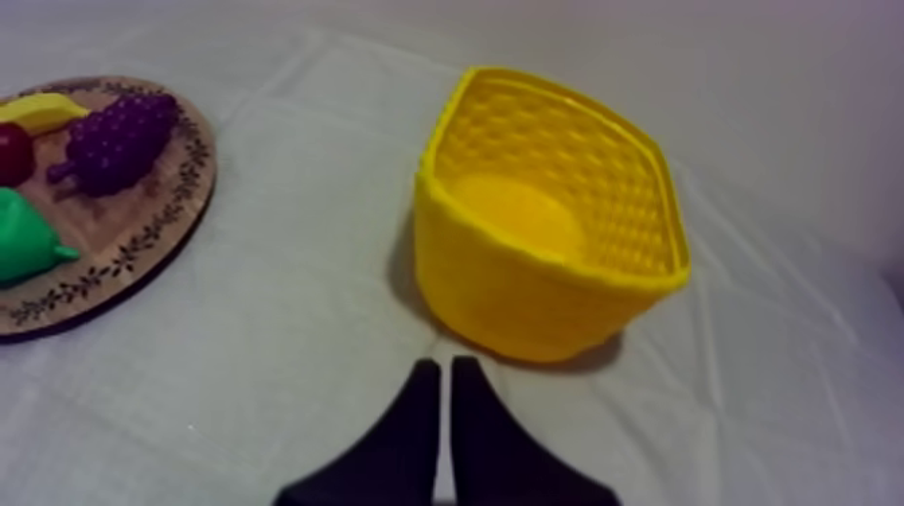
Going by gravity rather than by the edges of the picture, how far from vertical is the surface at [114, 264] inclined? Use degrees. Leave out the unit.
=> 82
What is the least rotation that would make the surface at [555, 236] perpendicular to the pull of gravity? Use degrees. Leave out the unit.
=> 1
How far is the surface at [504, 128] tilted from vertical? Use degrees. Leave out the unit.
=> 7
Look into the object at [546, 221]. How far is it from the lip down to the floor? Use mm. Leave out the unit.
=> 106
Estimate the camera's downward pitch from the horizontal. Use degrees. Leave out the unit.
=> 45
